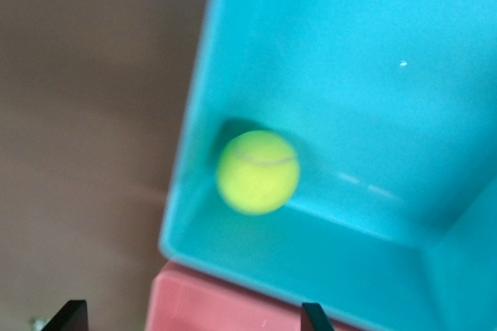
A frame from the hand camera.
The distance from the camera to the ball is 0.266 m.
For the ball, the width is 0.063 m.
